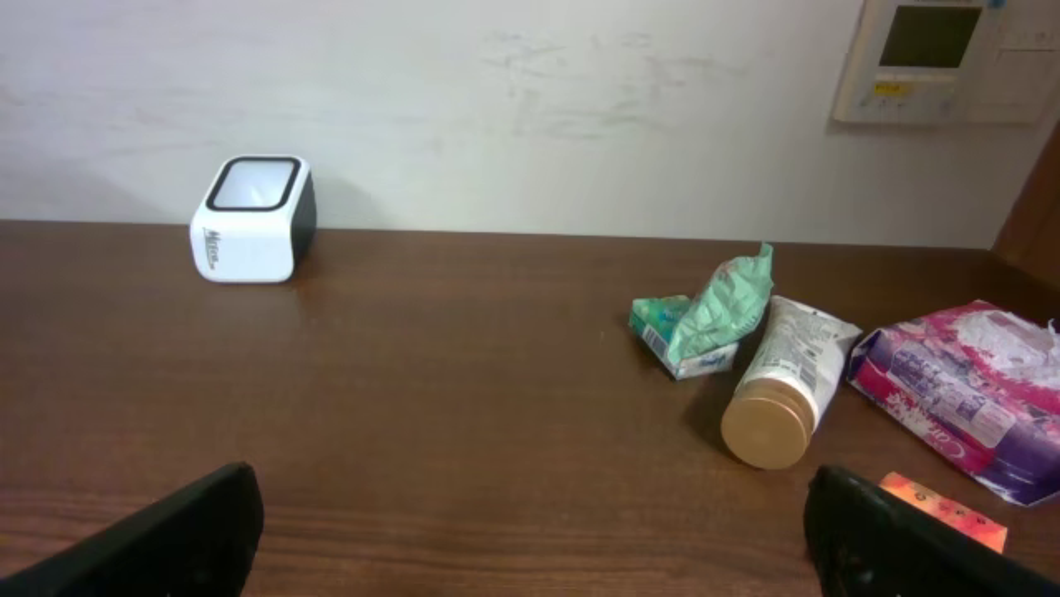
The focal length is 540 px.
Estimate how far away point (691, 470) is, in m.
0.326
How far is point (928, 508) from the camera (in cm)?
27.4
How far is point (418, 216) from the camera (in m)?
0.625
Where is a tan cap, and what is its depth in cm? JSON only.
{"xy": [767, 422], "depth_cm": 31.2}
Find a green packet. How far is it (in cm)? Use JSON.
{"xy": [689, 329], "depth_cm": 37.6}
